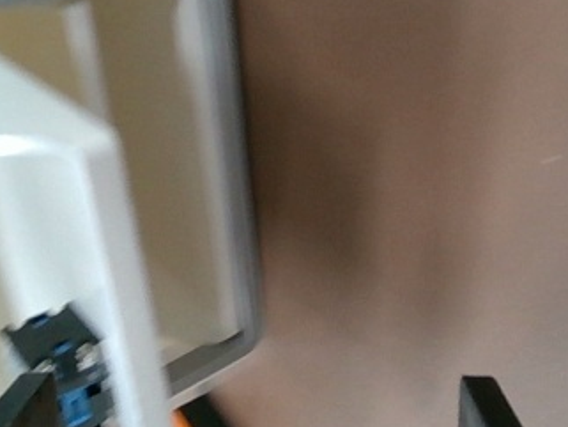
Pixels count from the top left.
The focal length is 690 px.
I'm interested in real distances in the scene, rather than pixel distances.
As the crow flies, the spot at (239,422) to the spot at (475,349) is 310mm.
The 3D distance between the spot at (197,314) and the spot at (191,101) comes to 159mm.
The segment joining the spot at (391,349) and the spot at (285,103) has a length of 148mm.
